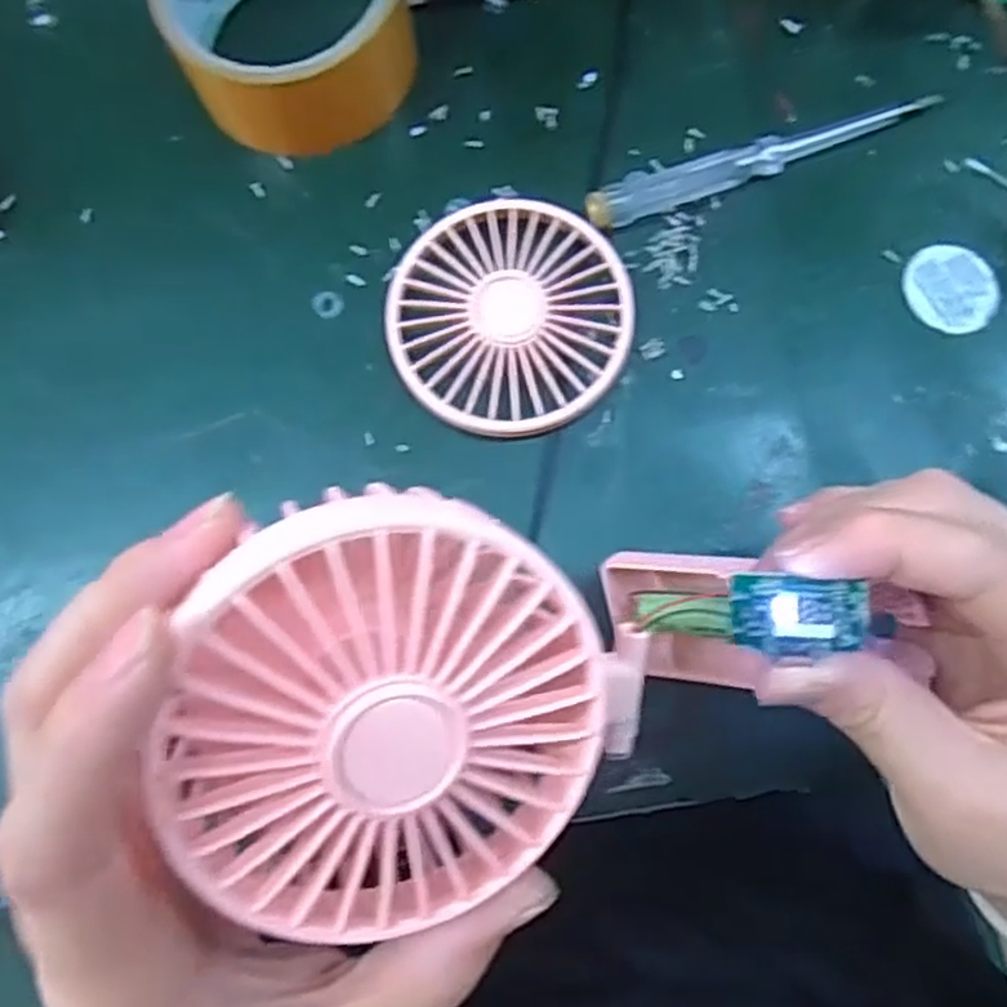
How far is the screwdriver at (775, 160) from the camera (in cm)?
32.5
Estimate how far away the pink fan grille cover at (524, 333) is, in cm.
31.9
